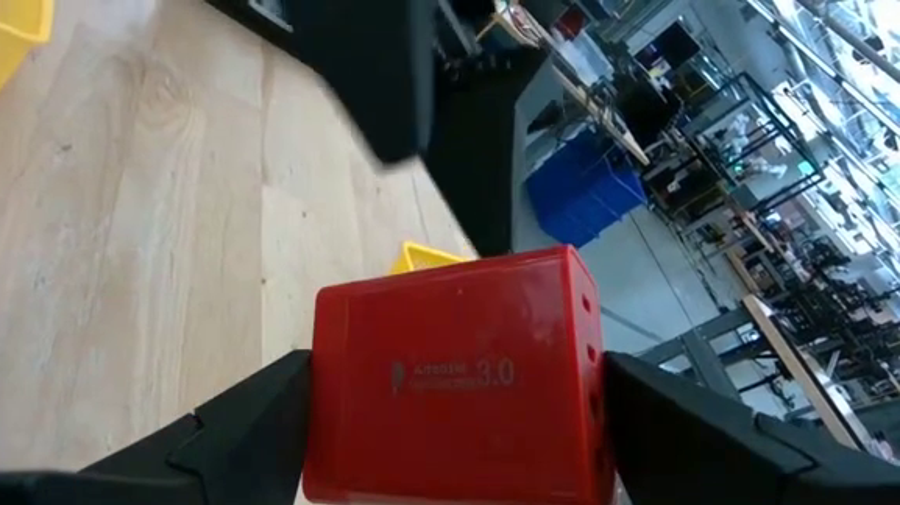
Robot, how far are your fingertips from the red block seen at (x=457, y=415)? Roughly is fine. Roughly 22 mm.
